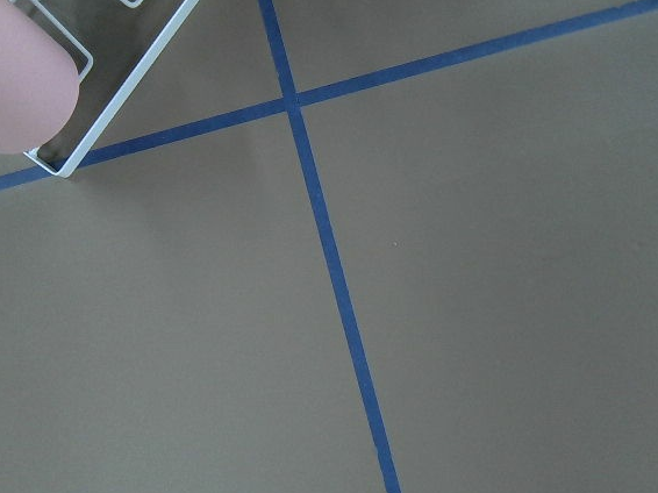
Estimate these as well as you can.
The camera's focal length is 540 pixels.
Q: From the camera, how far is pixel x=184, y=26?
A: 38.4 centimeters
Q: distance camera pixel x=66, y=409
A: 38.2 centimeters
Q: What is the distance between the camera and pixel x=630, y=305?
A: 38.0 centimeters
Q: Find the depth of pixel x=591, y=334.
A: 38.1 centimeters
Q: Estimate the camera's range to pixel x=401, y=5.
A: 38.3 centimeters
Q: For this image, determine the depth of pixel x=398, y=63.
A: 38.3 centimeters
Q: Measure the straight-line distance from pixel x=630, y=305 to pixel x=591, y=334.
A: 3.4 centimeters
